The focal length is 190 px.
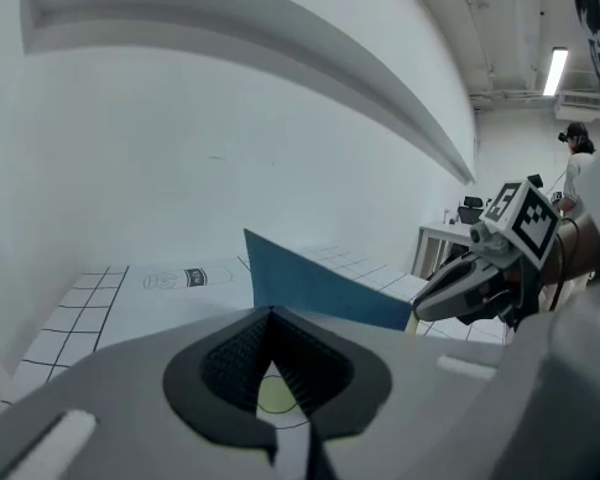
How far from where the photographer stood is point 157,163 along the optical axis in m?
0.342

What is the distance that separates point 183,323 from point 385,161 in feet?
3.476

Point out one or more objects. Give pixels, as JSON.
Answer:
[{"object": "raised cover", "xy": [313, 290]}]

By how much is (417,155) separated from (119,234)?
1.639 m

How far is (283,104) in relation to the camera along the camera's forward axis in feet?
1.619

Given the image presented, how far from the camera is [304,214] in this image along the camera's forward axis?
65.6 cm

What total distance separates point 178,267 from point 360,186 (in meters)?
0.774

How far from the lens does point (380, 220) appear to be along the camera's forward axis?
994 mm

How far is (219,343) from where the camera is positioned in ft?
0.210

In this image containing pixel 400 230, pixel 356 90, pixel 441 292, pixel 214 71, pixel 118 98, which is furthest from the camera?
pixel 400 230

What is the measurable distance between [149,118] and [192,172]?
0.175m

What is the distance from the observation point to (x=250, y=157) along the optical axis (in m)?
0.481

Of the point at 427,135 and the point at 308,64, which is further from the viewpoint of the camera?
the point at 427,135

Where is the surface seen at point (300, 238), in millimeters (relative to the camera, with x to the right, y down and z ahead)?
(0, -6, 671)

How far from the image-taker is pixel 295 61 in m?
0.468

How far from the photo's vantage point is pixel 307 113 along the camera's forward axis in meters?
0.554

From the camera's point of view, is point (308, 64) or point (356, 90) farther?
point (356, 90)

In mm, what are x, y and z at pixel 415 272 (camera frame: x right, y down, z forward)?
(1030, 306, 1581)
